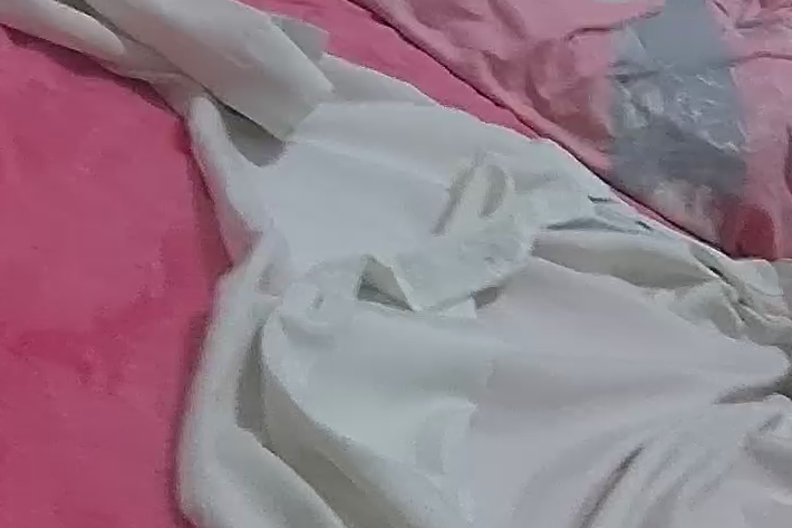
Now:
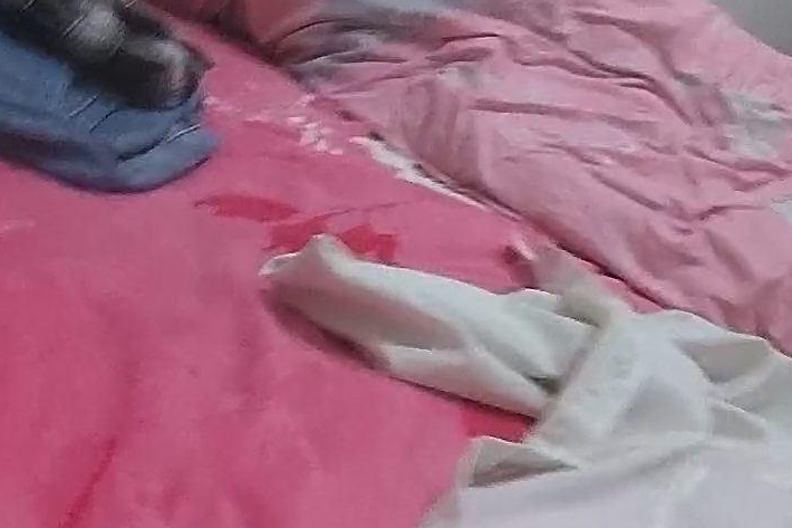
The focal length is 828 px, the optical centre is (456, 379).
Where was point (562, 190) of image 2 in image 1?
out of view
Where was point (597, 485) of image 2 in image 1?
[291, 200]
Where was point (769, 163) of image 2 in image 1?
out of view
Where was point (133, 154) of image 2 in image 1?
out of view
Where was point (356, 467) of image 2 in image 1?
[52, 171]
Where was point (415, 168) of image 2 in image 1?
out of view
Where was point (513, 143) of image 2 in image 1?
out of view
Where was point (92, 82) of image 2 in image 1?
out of view
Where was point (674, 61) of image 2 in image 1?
out of view
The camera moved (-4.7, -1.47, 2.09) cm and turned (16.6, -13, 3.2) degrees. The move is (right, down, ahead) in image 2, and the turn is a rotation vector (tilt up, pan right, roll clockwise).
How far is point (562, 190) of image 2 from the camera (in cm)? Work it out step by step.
Same point in image 1: out of view, so can't triangulate
Depth by eye ≈ 72.3 cm
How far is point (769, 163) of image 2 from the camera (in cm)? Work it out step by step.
Same point in image 1: out of view, so can't triangulate
Depth by eye ≈ 86.5 cm
